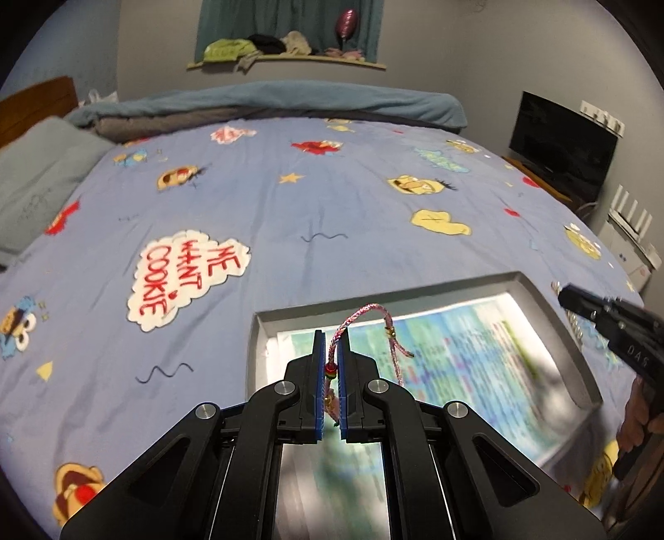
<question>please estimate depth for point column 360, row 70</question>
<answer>1628 mm</answer>
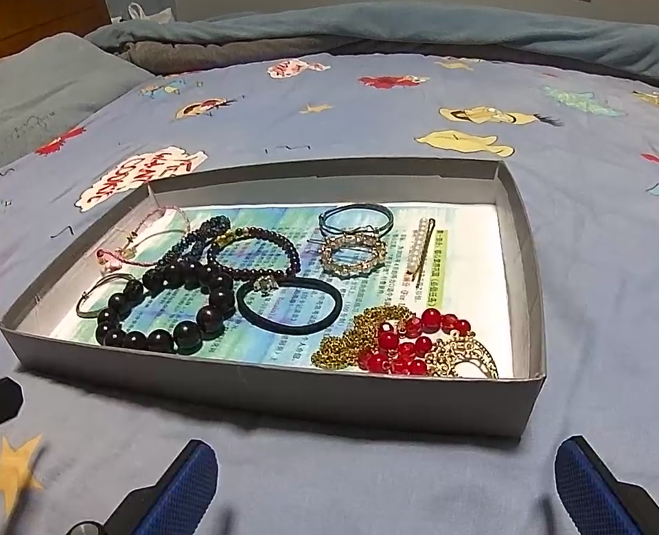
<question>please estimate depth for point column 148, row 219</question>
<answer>346 mm</answer>
